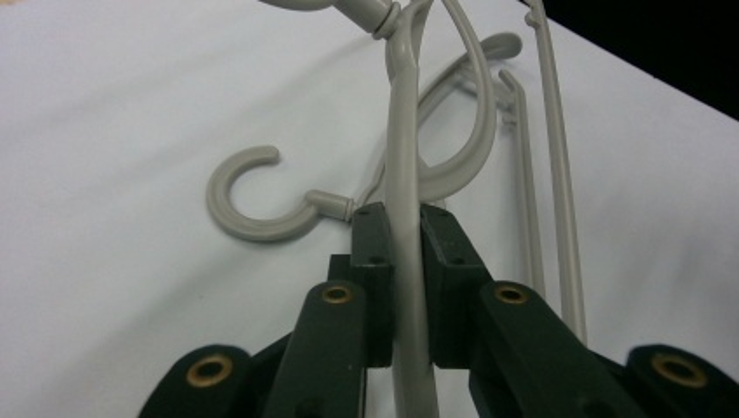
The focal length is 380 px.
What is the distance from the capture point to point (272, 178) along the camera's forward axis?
0.223 metres

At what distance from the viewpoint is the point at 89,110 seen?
22.4 centimetres

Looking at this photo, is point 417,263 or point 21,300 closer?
point 417,263

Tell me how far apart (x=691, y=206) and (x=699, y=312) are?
0.091 m

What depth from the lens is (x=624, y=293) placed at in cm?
22.4

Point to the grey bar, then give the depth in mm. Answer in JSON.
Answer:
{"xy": [406, 262], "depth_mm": 89}

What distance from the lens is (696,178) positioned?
297 millimetres

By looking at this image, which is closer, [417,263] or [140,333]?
[417,263]

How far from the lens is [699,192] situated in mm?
288

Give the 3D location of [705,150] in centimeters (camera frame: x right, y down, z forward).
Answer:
(28.6, -5.0, 32.0)

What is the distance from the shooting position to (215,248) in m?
0.192

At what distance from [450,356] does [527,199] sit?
196mm

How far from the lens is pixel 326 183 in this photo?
0.752 ft

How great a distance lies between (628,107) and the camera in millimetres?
335

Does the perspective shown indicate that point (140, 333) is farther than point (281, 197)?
No

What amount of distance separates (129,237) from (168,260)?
0.91 inches

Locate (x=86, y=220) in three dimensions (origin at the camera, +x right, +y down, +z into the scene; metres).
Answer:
(-0.140, 0.005, 0.186)

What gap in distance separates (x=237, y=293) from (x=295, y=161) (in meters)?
0.090
